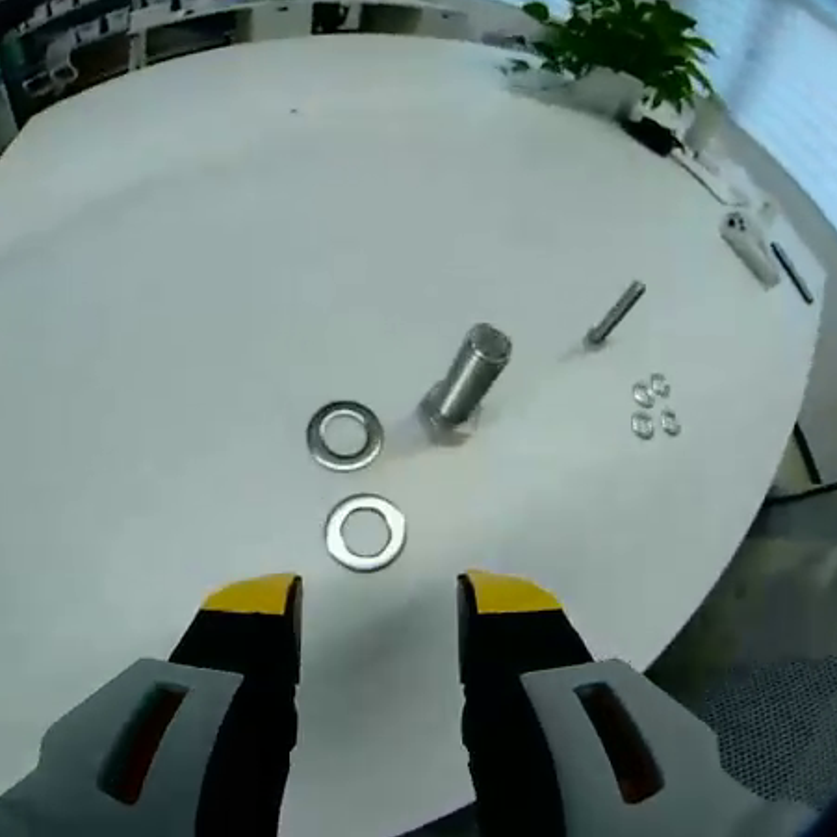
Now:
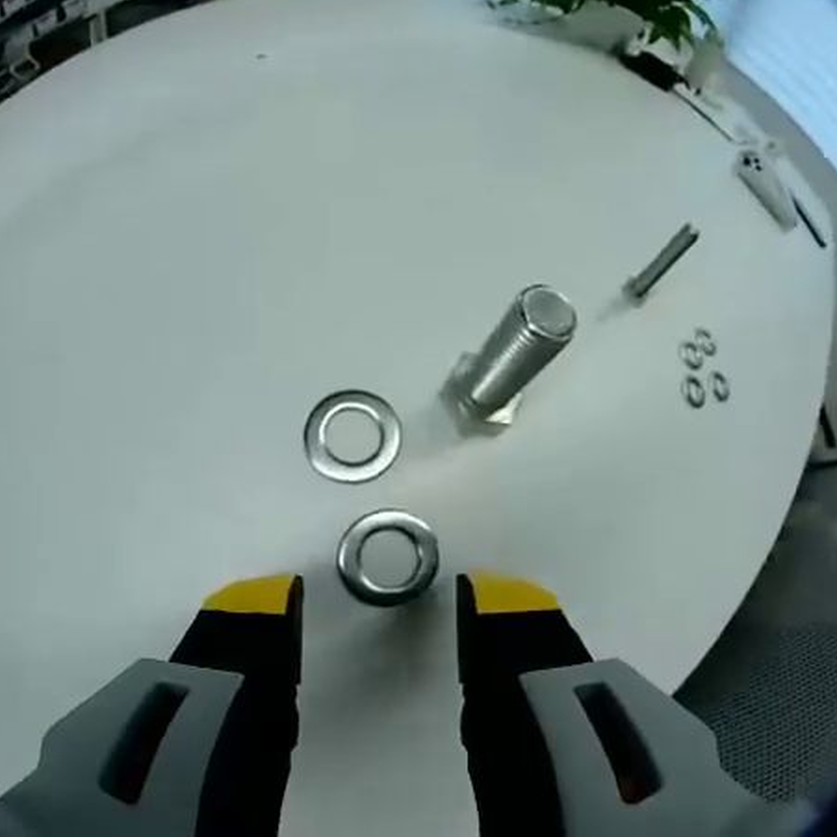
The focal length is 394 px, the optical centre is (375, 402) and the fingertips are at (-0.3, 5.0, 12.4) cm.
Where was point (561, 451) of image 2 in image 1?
[515, 463]
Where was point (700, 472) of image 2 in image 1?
[647, 495]
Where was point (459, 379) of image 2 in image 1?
[431, 400]
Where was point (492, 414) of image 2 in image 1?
[456, 426]
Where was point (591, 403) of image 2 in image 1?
[544, 428]
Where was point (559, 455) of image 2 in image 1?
[513, 466]
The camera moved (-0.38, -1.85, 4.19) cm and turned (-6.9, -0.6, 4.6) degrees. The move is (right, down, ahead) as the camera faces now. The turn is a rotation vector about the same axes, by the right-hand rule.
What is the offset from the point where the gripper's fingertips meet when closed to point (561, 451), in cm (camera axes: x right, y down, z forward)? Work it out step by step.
Match in image 1: (515, 463)
Lens distortion: significant, but it mostly cancels in the depth
Without the rotation = (515, 463) rotated by (6.9, 0.6, -4.6) degrees = (521, 404)
Disparity in y = 404 − 451 = -47 px
Pixels from centre = 404 − 402 = 2 px
Depth = (focal length × move down − pixels from centre × move ahead) / disparity = (394 × (-1.85) − 2 × 4.19) / (-47) = (-728.9 − 8.38) / (-47) = -737.28 / (-47) = 15.7 cm
Right of the camera ≈ 8.1 cm
Down from the camera ≈ 2.1 cm
Offset = (right, down, depth) − fingertips = (8.1, 2.1, 15.7) − (-0.3, 5.0, 12.4) = (8.4, -2.9, 3.3) cm
Between the fingers? no
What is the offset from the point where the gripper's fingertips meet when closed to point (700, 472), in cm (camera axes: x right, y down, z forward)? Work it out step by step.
Match in image 1: (647, 495)
Lens distortion: too large to triangulate
Depth ≈ 15.4 cm
Right of the camera ≈ 17.3 cm
Down from the camera ≈ 3.7 cm
Offset = (right, down, depth) − fingertips = (17.3, 3.7, 15.4) − (-0.3, 5.0, 12.4) = (17.6, -1.3, 3.0) cm
Between the fingers? no
